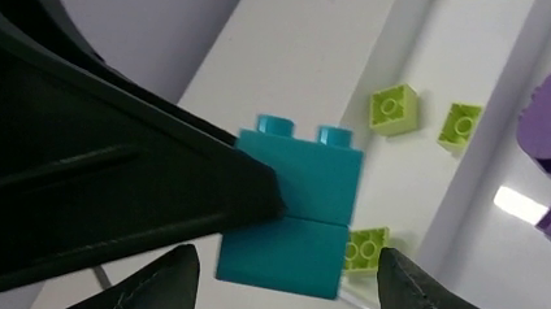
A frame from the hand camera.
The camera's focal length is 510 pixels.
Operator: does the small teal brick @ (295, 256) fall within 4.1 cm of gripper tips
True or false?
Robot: True.
